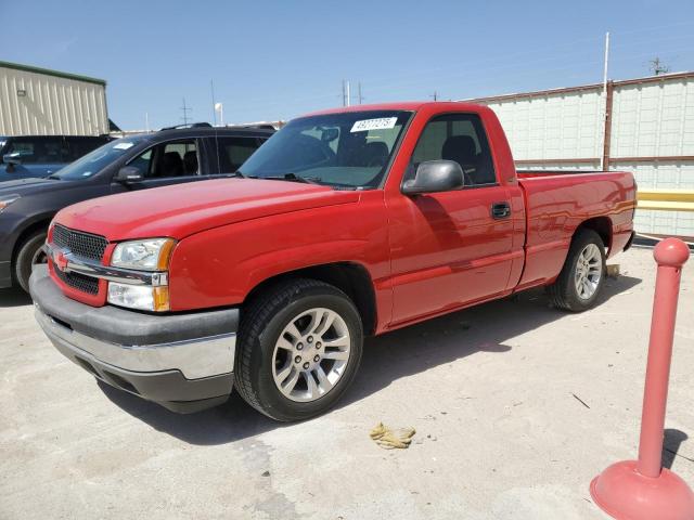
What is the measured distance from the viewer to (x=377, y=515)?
8.04 feet

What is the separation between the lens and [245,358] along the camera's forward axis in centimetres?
296

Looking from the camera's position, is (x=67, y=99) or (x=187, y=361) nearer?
(x=187, y=361)

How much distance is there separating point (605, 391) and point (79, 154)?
1007cm

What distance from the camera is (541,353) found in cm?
431

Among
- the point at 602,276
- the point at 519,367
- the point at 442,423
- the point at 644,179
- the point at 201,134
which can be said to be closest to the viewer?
the point at 442,423

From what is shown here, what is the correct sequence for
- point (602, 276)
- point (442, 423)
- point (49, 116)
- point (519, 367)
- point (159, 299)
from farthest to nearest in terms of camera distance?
point (49, 116) > point (602, 276) > point (519, 367) > point (442, 423) > point (159, 299)

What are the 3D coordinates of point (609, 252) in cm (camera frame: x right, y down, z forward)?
(256, -7, 557)

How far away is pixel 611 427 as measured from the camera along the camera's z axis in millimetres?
3164

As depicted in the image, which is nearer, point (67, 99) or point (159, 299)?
point (159, 299)

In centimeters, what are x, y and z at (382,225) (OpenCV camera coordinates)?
(21, -20, 338)

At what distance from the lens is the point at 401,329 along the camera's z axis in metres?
4.93

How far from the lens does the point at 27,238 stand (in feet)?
18.9

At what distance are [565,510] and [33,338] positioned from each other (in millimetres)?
4337

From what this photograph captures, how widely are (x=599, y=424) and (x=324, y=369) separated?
158 centimetres

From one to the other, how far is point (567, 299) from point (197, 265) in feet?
12.0

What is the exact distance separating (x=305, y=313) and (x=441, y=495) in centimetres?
115

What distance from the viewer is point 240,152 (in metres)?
7.02

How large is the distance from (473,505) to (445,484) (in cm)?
19

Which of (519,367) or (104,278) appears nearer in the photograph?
(104,278)

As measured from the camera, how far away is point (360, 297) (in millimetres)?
3525

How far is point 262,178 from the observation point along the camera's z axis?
4.00 m

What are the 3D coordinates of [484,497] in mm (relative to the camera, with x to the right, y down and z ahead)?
(612, 1062, 2553)
